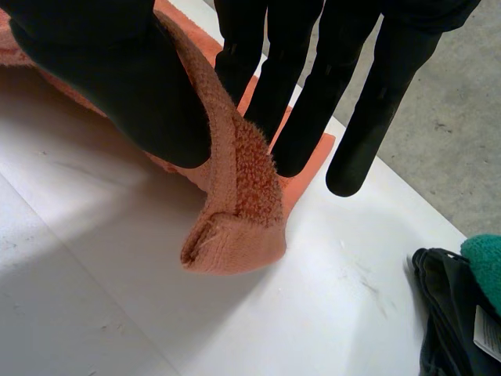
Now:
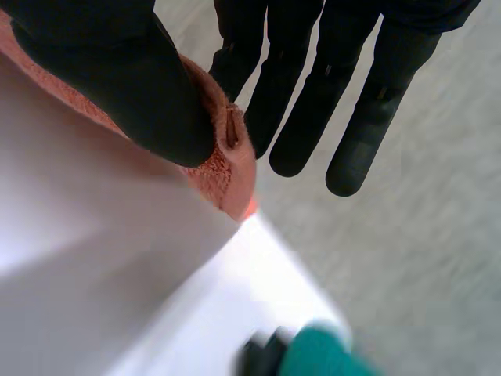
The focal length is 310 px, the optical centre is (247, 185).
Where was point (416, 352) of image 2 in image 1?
out of view
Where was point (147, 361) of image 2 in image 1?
[346, 260]
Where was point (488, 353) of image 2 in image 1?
out of view
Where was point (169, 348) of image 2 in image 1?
[357, 252]
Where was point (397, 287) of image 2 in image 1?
out of view
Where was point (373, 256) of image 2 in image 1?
out of view
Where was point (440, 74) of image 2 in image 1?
out of view
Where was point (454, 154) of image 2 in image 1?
out of view
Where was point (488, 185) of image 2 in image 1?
out of view
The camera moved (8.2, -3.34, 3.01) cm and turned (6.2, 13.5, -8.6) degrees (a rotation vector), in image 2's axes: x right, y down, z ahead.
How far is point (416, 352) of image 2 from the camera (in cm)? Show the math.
Match in image 1: out of view, so can't triangulate
Depth ~ 51.1 cm
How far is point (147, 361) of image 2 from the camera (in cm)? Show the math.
Match in image 1: (346, 260)
Lens distortion: small
Without the rotation = (346, 260) rotated by (-6.2, -13.5, 8.6) degrees = (257, 301)
Shift in x = 257 - 147 = 110 px
Pixels from centre = 257 - 247 = 10 px
Depth = (focal length * move right - pixels from centre * move ahead) / shift = (310 * 8.2 - 10 * 3.01) / 110 = (2542 - 30.1) / 110 = 2511.9 / 110 = 22.8 cm
